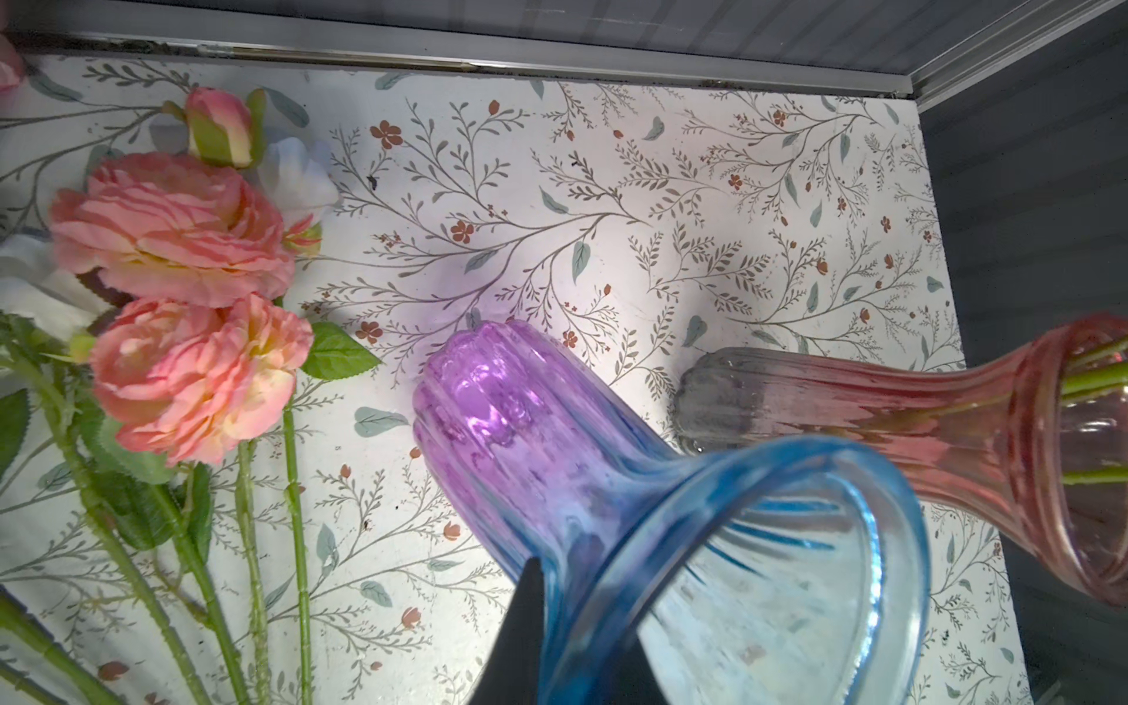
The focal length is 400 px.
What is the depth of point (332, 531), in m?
0.24
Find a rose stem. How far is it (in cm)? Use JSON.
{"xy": [185, 547], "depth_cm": 21.1}
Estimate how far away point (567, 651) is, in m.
0.07
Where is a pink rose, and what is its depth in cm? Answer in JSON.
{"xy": [178, 231], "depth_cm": 15.6}
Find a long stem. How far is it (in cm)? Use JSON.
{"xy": [244, 488], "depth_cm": 22.7}
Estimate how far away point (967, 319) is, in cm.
52.5
